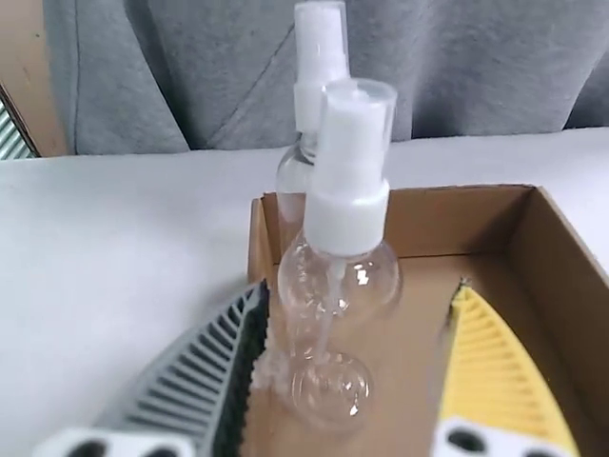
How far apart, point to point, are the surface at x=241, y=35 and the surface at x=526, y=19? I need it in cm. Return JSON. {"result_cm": 24.3}
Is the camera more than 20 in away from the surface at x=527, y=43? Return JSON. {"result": false}
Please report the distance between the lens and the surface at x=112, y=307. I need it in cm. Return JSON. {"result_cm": 27.5}
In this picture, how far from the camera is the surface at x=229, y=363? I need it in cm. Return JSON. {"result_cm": 9.9}
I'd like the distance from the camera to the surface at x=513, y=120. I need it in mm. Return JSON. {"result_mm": 428}
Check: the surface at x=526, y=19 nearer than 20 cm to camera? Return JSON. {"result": false}
